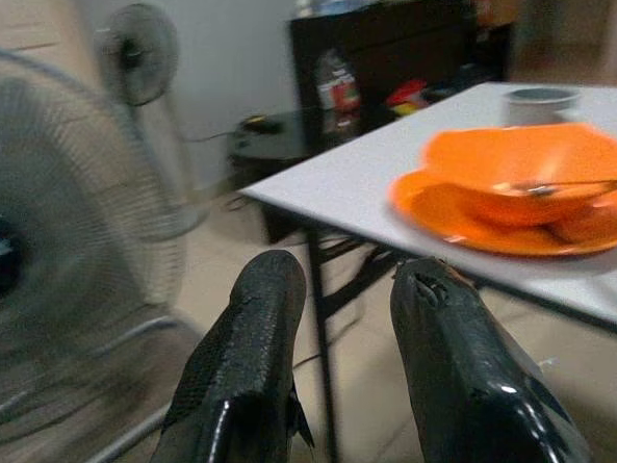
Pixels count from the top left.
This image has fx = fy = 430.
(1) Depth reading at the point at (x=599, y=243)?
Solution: 34.7cm.
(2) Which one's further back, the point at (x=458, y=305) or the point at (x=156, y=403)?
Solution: The point at (x=156, y=403).
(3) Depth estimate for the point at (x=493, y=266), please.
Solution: 36.1cm.
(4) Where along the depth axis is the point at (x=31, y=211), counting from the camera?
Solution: 46.4cm.
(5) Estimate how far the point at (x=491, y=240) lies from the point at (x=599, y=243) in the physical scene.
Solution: 8.4cm.
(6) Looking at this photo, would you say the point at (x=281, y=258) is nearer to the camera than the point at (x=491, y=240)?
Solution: Yes.
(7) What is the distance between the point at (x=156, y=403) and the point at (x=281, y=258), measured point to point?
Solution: 60.1cm.
